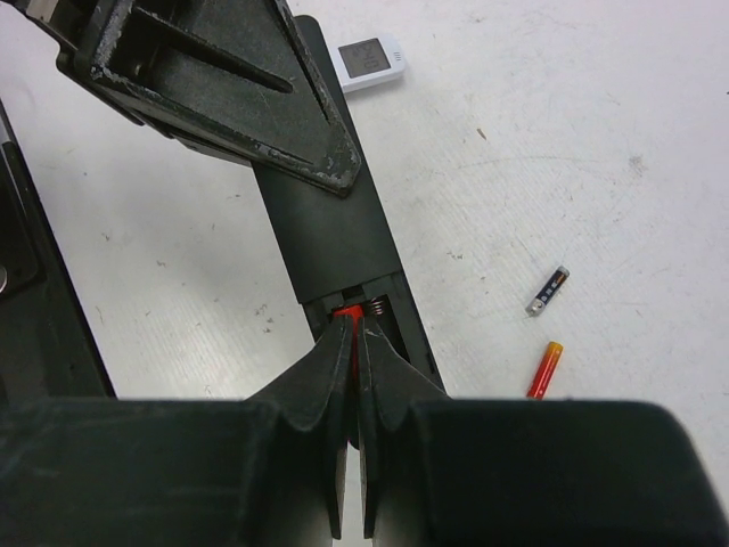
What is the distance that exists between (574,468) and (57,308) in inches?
15.34

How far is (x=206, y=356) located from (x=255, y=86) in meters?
0.229

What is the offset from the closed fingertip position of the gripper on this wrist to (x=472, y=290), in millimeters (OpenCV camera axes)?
(85, -5, 185)

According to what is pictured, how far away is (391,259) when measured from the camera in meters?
0.151

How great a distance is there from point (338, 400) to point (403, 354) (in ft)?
0.222

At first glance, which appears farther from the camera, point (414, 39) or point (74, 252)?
point (414, 39)

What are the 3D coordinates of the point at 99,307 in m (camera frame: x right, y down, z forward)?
(-0.197, 0.026, 0.335)

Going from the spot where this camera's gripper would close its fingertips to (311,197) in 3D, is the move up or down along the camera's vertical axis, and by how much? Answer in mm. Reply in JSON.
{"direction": "up", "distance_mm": 43}

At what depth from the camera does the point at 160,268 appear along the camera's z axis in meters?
0.343

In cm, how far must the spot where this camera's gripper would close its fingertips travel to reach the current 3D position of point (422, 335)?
2.4

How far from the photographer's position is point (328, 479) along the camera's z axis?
2.84 inches

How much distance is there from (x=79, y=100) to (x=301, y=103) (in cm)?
35.4

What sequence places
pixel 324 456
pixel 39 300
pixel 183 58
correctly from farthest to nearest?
pixel 39 300, pixel 183 58, pixel 324 456

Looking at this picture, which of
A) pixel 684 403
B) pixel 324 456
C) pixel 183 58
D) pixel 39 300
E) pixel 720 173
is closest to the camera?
pixel 324 456

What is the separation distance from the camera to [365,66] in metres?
0.377

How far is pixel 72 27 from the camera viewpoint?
125 millimetres

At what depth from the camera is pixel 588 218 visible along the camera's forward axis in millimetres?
351

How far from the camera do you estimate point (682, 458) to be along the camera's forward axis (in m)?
0.031

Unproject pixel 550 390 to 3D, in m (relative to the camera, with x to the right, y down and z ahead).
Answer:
(0.132, 0.083, 0.311)

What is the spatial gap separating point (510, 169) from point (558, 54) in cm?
13.1

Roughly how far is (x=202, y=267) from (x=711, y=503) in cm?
34.6

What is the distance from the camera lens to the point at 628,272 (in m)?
0.337

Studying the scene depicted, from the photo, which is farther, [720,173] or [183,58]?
[720,173]

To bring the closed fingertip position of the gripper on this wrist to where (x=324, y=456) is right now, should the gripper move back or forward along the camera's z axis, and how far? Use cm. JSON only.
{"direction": "back", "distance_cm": 8.4}

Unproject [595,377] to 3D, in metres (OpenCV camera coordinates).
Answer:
(0.164, 0.074, 0.313)

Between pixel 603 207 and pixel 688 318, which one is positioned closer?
pixel 688 318

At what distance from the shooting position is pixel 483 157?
0.370m
